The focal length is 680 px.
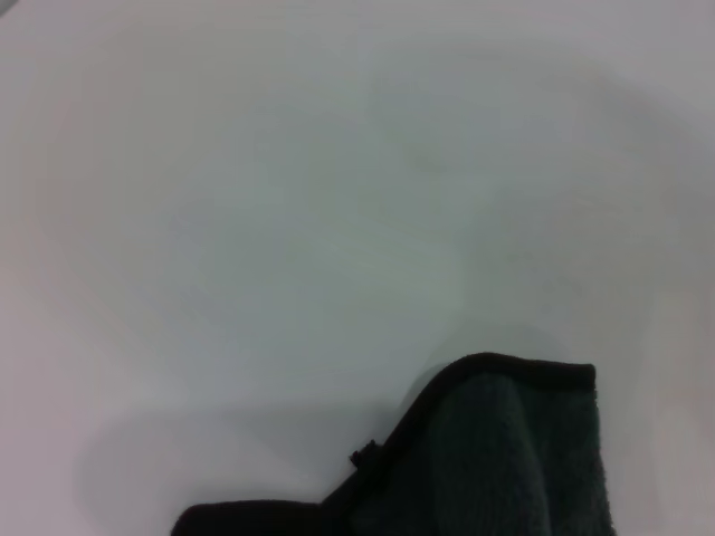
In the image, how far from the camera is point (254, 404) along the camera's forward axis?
226 millimetres

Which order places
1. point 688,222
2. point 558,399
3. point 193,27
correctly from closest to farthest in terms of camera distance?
1. point 558,399
2. point 688,222
3. point 193,27

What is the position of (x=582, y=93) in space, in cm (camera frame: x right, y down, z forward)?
(9.6, -7.4, 28.5)

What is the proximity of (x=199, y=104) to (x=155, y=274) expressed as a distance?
77mm

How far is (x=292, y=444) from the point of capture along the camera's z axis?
0.725ft

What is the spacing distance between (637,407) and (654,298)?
41mm

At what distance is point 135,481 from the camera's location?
0.215 metres

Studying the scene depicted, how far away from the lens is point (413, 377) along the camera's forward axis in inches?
9.10

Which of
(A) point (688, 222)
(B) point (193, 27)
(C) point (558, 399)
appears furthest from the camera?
(B) point (193, 27)

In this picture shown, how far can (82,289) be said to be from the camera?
0.243 meters

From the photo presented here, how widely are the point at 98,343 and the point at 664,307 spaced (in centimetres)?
19.8

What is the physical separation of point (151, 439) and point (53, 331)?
0.053 m

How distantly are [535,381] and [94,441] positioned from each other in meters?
0.144

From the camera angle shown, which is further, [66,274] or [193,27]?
[193,27]

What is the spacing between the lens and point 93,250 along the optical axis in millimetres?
249

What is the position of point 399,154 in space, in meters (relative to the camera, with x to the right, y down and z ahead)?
(0.020, -0.046, 0.270)

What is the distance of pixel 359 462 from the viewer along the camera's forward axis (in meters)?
0.217

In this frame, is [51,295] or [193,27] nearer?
[51,295]

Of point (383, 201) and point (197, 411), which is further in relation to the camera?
point (383, 201)

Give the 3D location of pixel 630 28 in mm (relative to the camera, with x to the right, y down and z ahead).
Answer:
(122, -106, 300)

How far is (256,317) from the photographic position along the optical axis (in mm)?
240

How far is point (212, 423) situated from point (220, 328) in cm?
3.3

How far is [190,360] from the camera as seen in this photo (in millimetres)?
233
